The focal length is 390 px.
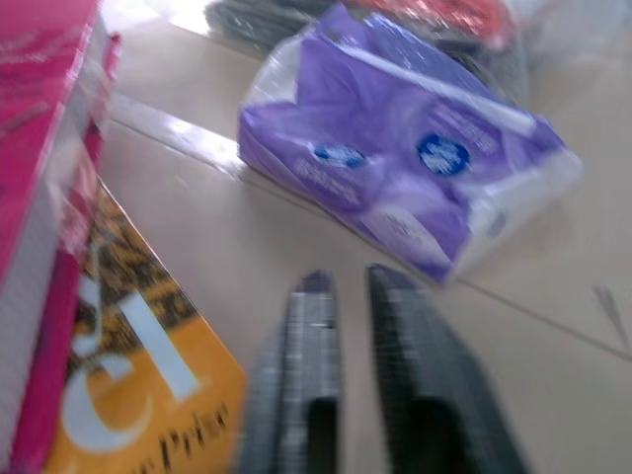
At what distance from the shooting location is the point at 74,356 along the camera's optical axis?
0.338 ft

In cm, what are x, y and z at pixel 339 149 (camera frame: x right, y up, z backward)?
(1.2, 3.6, -16.0)

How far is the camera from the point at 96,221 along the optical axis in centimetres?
13.6

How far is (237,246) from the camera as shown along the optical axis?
0.156 m

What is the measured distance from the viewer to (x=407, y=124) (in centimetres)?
15.5

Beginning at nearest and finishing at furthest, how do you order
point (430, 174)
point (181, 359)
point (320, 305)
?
point (320, 305) < point (181, 359) < point (430, 174)

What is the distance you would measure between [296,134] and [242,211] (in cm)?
4.0

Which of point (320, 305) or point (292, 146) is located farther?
point (292, 146)

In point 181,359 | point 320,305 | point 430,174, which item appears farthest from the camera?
point 430,174

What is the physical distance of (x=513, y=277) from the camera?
5.97 inches

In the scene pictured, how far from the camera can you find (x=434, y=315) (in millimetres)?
74

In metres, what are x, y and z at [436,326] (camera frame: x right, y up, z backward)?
(0.023, -0.016, -0.070)

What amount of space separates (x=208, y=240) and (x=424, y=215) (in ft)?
0.275

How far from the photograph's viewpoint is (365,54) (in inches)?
6.38

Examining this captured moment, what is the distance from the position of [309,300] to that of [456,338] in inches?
1.10

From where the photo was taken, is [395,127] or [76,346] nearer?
[76,346]

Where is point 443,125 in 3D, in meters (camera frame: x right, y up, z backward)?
(0.051, 0.043, -0.149)

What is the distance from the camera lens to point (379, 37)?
17.6cm

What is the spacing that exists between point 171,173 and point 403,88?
0.110m

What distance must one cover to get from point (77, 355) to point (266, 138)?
0.105 m

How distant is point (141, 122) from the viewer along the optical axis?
20.4cm

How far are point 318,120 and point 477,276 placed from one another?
91 mm

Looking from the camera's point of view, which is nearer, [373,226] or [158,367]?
[158,367]
